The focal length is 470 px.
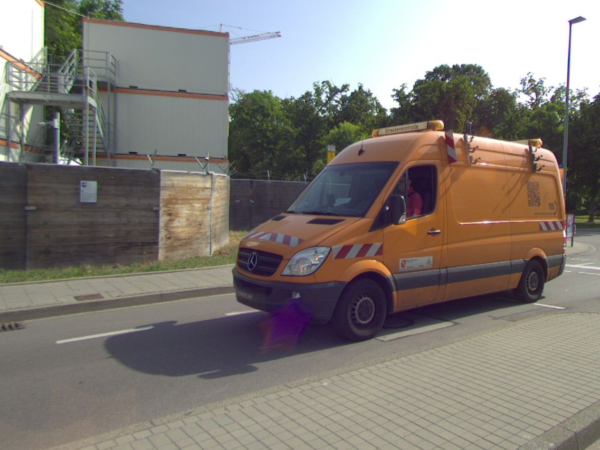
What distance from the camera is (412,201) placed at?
18.9 ft

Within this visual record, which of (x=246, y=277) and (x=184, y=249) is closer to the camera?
(x=246, y=277)

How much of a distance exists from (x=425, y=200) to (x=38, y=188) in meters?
7.66

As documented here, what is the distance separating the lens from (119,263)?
10693 mm

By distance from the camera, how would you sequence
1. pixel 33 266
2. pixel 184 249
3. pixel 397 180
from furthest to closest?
pixel 184 249, pixel 33 266, pixel 397 180

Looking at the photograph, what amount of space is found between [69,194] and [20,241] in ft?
3.93

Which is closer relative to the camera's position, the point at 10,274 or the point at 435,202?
the point at 435,202

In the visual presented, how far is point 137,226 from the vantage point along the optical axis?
10.8 metres

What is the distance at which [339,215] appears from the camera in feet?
18.5

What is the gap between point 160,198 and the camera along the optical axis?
437 inches

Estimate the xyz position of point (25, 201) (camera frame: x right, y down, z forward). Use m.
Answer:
(-5.26, -0.46, 9.69)

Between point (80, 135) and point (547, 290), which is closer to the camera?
point (547, 290)

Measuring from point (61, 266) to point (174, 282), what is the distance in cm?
296

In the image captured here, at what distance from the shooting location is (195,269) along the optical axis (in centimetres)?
996

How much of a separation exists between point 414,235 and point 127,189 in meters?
7.16

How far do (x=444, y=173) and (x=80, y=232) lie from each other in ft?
25.0

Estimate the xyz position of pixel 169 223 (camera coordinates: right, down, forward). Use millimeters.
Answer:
(-2989, -41, 11313)

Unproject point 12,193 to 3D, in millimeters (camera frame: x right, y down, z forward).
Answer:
(-5414, -594, 9562)

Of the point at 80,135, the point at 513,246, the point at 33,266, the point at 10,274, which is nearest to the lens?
the point at 513,246

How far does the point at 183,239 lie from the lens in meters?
11.7

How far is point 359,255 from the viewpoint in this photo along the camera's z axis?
5.30m

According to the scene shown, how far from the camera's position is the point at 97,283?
849 centimetres

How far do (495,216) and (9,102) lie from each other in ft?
54.7
